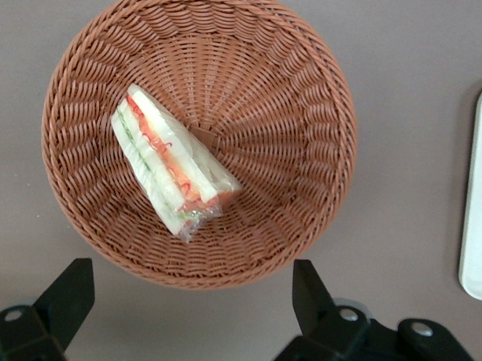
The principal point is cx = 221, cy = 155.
Q: Report x, y, z in millimetres for the sandwich, relative to the camera, with axes x right, y up, z backward.
A: (-40, -6, -272)
